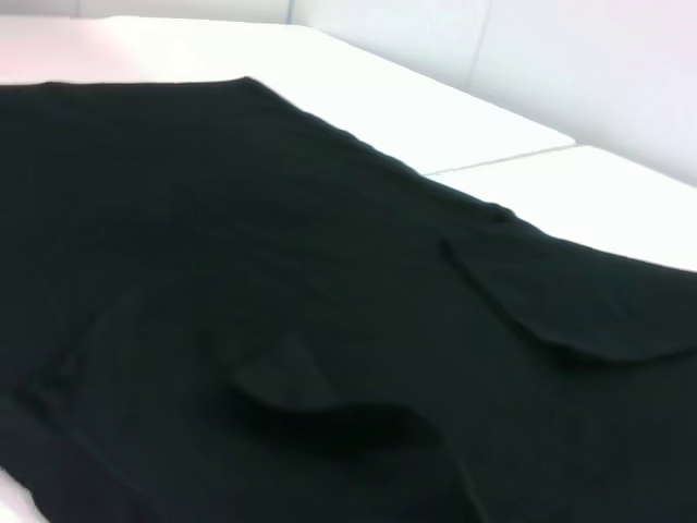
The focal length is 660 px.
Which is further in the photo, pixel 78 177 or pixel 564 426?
pixel 78 177

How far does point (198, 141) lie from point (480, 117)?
47.0 centimetres

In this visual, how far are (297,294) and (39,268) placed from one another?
5.85 inches

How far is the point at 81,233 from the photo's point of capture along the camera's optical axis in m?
0.422

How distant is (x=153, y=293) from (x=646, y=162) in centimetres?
76.7

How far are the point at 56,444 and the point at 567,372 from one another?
290 millimetres

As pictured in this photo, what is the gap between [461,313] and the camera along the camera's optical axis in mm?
440

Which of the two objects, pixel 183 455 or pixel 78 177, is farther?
pixel 78 177

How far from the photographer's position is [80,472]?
0.267 metres

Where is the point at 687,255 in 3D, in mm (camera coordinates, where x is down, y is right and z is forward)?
(-10, 332, 642)

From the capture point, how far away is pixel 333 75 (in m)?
0.943

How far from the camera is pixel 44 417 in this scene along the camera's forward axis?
283 millimetres

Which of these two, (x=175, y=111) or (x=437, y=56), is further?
(x=437, y=56)

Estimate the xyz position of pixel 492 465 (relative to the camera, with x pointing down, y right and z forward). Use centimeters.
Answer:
(9.8, 7.4, 32.5)

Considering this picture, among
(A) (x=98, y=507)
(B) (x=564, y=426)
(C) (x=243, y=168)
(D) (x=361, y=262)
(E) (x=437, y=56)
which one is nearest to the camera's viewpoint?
(A) (x=98, y=507)

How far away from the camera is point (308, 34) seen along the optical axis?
45.90 inches

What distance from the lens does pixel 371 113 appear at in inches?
32.31

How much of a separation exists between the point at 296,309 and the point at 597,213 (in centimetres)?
42.3

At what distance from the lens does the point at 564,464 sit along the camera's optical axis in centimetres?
33.9

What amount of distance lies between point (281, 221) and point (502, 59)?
657 mm

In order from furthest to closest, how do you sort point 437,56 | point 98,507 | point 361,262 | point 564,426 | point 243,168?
point 437,56, point 243,168, point 361,262, point 564,426, point 98,507

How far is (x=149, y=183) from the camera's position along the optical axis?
1.650ft

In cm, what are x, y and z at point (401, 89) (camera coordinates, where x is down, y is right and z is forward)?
(-25.4, 8.7, 96.3)
